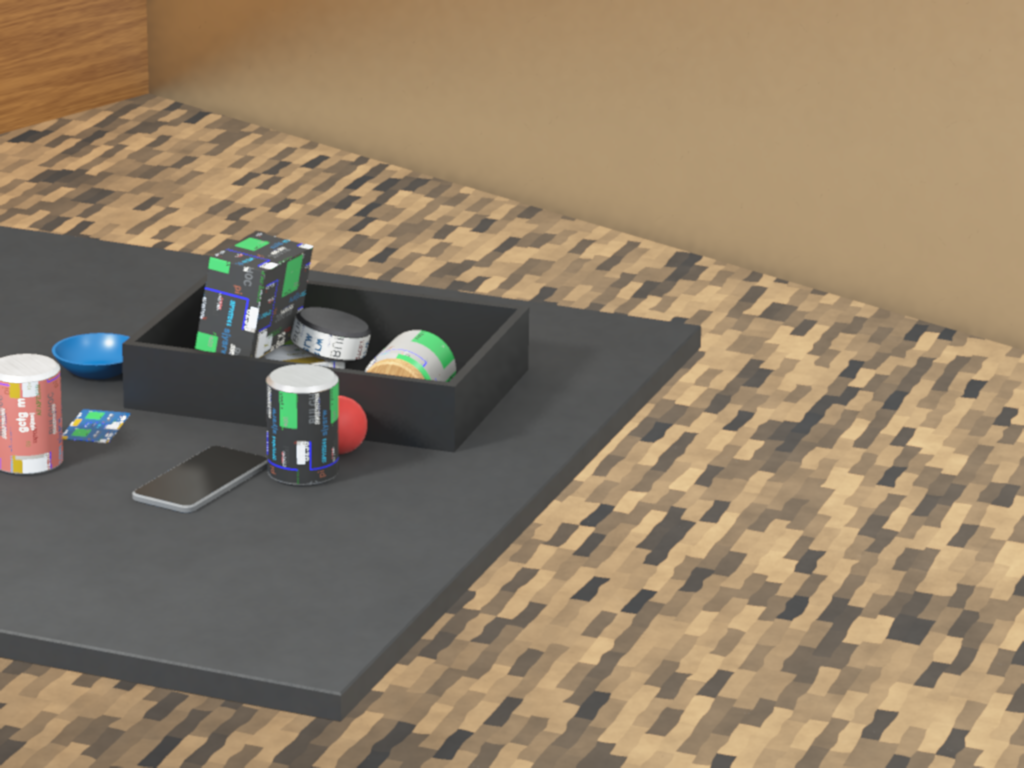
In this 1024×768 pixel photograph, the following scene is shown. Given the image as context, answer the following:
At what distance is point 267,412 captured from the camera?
3612mm

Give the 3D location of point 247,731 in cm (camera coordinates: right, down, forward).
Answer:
(-35.1, 46.2, 465.5)

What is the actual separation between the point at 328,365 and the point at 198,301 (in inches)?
7.54

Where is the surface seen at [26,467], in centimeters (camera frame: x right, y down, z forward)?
(-50.3, 8.6, 362.8)

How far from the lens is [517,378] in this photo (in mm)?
3903

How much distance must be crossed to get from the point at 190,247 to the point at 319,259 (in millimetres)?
249

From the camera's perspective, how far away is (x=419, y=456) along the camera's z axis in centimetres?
369.8

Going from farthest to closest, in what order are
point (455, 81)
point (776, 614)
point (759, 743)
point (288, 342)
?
1. point (455, 81)
2. point (776, 614)
3. point (759, 743)
4. point (288, 342)

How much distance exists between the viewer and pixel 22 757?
4.577m

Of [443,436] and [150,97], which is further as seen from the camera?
[150,97]

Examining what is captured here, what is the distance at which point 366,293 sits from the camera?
395.8 cm

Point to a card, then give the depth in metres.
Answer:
[95,426], 3.763 metres

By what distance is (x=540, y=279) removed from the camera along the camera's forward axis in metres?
6.345

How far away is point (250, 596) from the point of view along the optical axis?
132.45 inches

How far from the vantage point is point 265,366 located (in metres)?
3.743

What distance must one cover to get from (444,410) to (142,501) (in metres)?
0.343

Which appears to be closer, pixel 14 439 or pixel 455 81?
pixel 14 439

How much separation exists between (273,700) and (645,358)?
3.011 feet
